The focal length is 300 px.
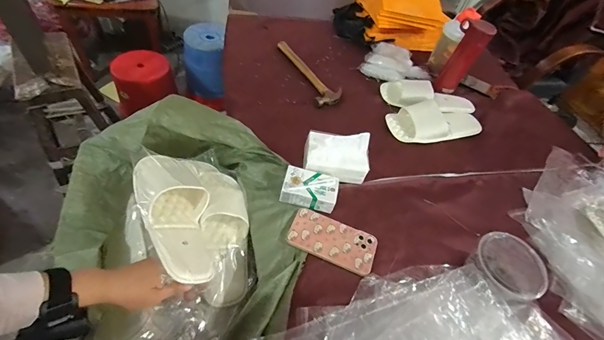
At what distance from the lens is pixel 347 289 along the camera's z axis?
507 millimetres

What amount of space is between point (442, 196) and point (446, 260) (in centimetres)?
14.1

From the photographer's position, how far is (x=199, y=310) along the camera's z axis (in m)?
0.503

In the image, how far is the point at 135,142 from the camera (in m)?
0.564

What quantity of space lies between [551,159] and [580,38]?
106.3 cm

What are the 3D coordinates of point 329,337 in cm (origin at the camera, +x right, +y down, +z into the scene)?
(3.8, 23.8, 42.6)

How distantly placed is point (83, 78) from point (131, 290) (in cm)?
95.1

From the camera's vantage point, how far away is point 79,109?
1176mm

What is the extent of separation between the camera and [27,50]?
0.847m

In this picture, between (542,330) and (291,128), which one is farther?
(291,128)

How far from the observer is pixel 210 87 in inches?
58.30

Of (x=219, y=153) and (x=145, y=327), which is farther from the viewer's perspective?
(x=219, y=153)

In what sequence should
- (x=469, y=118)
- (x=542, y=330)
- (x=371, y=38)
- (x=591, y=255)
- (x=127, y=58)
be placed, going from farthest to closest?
(x=127, y=58) → (x=371, y=38) → (x=469, y=118) → (x=591, y=255) → (x=542, y=330)

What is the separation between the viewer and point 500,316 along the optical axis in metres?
0.457

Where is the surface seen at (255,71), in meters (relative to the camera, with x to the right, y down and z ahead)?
(-0.120, -0.256, 0.784)

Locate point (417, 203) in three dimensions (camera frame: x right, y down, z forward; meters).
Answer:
(0.241, 0.071, 0.627)

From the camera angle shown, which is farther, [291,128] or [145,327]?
[291,128]

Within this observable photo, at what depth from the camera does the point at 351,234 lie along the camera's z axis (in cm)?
57.0

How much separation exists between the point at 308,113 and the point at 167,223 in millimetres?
443

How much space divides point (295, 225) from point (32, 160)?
1280mm

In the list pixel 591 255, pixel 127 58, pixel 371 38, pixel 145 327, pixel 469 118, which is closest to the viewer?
pixel 145 327

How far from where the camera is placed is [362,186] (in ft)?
2.070

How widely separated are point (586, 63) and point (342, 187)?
1385 mm
